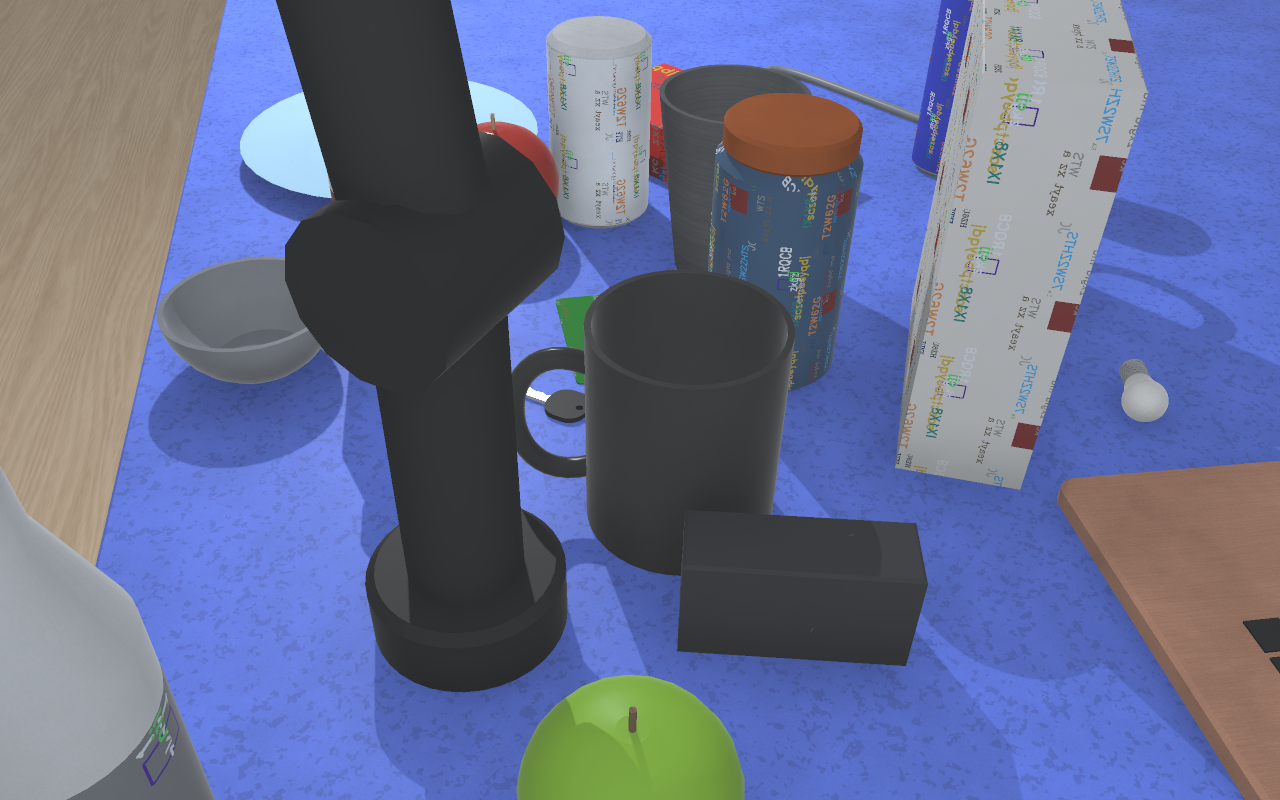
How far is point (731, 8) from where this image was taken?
1075 millimetres

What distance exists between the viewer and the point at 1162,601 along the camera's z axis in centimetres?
46.0

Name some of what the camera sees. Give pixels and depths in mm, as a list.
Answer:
- key (561, 404): 572 mm
- jar (789, 212): 514 mm

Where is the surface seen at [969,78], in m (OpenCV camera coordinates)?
(0.148, -0.144, 0.485)

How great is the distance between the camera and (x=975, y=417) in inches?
20.11

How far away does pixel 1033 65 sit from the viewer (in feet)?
1.383

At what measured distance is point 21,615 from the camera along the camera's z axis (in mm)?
246

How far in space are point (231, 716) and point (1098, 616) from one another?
1.187ft

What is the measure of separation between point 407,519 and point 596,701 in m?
0.103

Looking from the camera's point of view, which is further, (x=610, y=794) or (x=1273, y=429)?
(x=1273, y=429)

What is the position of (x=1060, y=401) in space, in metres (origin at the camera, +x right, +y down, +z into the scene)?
(0.228, 0.001, 0.587)

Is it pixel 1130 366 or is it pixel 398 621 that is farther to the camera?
pixel 1130 366

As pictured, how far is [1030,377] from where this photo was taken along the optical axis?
49.0 cm

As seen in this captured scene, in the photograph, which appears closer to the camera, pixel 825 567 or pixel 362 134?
pixel 362 134

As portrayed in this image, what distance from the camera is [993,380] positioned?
49.6 cm

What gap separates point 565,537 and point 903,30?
73.7 cm

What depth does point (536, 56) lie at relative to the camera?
3.167 ft

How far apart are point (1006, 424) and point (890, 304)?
0.548 feet
